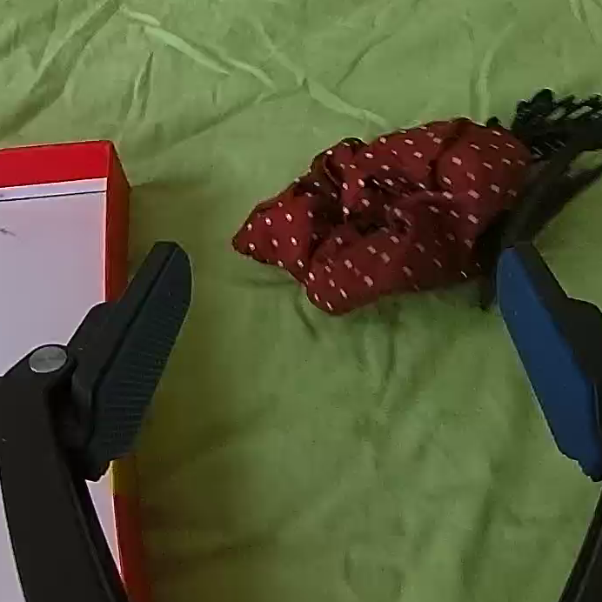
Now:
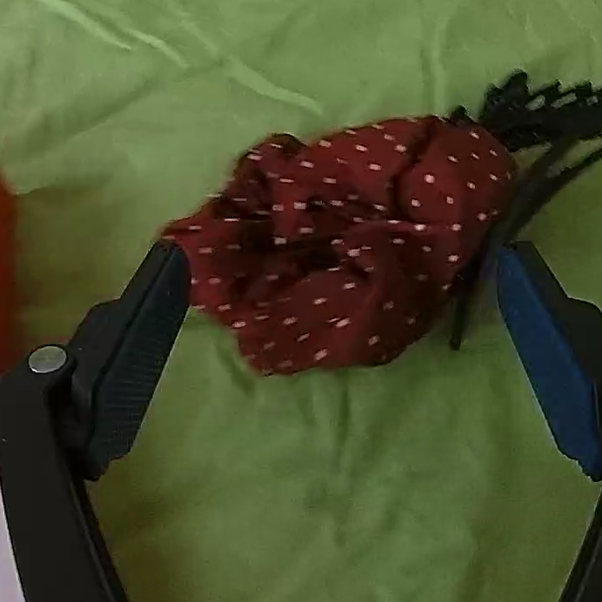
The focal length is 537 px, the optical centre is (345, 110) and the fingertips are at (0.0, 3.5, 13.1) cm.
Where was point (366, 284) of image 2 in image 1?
[406, 239]
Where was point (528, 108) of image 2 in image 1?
[550, 118]
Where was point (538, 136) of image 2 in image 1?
[557, 142]
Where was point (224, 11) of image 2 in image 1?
[307, 46]
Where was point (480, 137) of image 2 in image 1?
[502, 135]
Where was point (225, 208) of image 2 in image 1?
[303, 190]
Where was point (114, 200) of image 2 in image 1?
[212, 192]
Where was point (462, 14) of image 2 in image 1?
[506, 46]
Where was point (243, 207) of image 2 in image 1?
[317, 189]
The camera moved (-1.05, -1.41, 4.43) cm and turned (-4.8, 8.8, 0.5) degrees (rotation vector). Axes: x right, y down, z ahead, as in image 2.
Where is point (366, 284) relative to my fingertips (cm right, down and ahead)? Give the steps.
In image 1: (406, 239)
Lens distortion: small
Without the rotation = (406, 239) rotated by (4.8, -8.8, -0.5) degrees = (324, 191)
Parallax in y = 191 - 284 = -93 px
Pixels from centre = 191 - 110 = 81 px
Depth = (focal length * move down - pixels from centre * move ahead) / parallax = (537 * (-1.41) - 81 * 4.43) / (-93) = (-757.17 - 358.83) / (-93) = -1116 / (-93) = 12.0 cm
Right of the camera = (x - centre x) * depth / focal length = (366 - 345) * 12.0 / 537 = 0.5 cm
Down from the camera = (y - centre y) * depth / focal length = (284 - 110) * 12.0 / 537 = 3.9 cm
Offset = (right, down, depth) - fingertips = (0.5, 3.9, 12.0) - (0.0, 3.5, 13.1) = (0.5, 0.4, -1.1) cm
Between the fingers? yes
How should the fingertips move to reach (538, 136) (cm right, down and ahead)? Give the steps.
In image 1: (557, 142)
Lens distortion: too large to triangulate
Depth by eye ≈ 17.1 cm
Right of the camera ≈ 6.4 cm
Down from the camera ≈ 0.8 cm
Offset = (right, down, depth) - fingertips = (6.4, 0.8, 17.1) - (0.0, 3.5, 13.1) = (6.4, -2.7, 4.0) cm
Between the fingers? no
